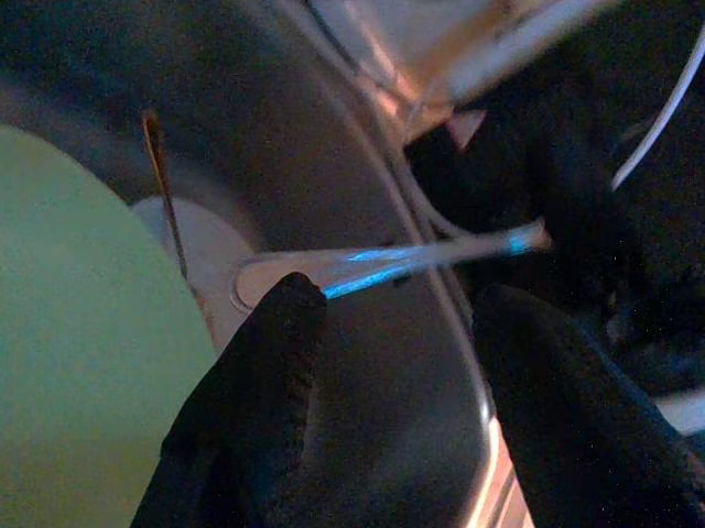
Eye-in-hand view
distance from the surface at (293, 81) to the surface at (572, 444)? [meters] ~0.374 meters
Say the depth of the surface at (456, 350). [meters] ~0.383 meters
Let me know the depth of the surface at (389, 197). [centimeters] ~41.0 centimeters
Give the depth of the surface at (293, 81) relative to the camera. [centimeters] ~37.8 centimeters
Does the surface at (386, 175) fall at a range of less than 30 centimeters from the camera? no
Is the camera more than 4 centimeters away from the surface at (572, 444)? yes
